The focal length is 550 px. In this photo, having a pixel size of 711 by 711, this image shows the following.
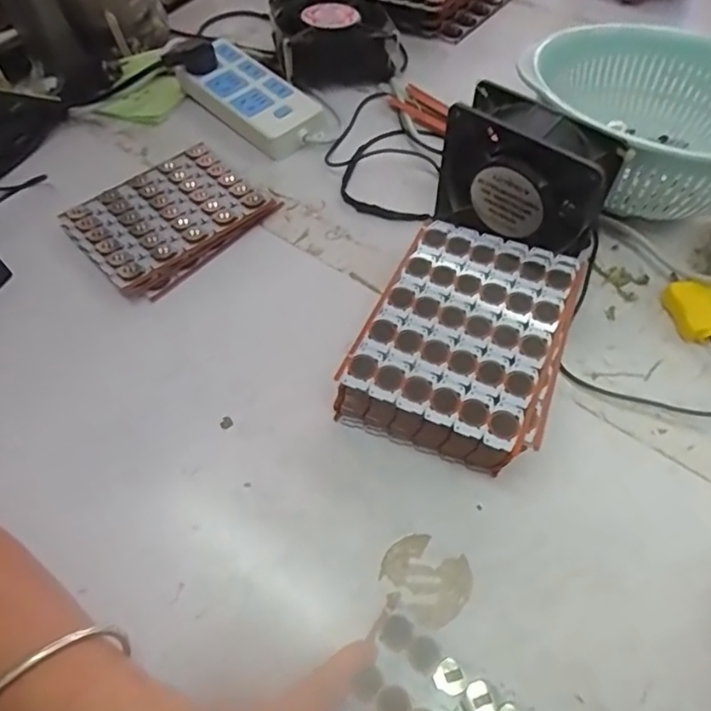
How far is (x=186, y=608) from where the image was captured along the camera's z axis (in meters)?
0.32

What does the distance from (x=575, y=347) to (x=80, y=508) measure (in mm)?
365

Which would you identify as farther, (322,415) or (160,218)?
(160,218)

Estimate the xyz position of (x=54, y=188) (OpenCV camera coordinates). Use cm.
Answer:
(-27.5, -15.2, 50.6)

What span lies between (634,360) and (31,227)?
51.2 centimetres

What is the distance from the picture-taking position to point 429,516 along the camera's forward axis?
355 mm

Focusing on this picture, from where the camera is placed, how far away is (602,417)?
1.292 ft

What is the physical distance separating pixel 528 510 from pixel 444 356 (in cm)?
11.5

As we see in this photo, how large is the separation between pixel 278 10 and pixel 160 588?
59.2cm

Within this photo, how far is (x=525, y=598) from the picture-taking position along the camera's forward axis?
0.33 m

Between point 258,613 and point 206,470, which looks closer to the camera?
point 258,613

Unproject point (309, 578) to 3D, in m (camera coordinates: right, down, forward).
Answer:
(-0.028, 0.134, 0.334)

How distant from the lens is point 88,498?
362 mm

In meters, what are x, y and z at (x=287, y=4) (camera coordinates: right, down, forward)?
(-0.075, -0.383, 0.605)

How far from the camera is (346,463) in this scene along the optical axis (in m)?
0.38

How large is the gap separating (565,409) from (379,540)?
0.529 feet

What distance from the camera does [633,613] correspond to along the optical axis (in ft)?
1.07

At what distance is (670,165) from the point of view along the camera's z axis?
0.38 meters

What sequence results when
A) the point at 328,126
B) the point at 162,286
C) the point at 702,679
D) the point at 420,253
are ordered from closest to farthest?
the point at 702,679 → the point at 420,253 → the point at 162,286 → the point at 328,126

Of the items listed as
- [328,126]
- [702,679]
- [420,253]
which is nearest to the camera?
[702,679]

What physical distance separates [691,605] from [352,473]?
216 mm

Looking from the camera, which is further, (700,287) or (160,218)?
(160,218)

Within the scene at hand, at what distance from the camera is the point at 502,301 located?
0.37m
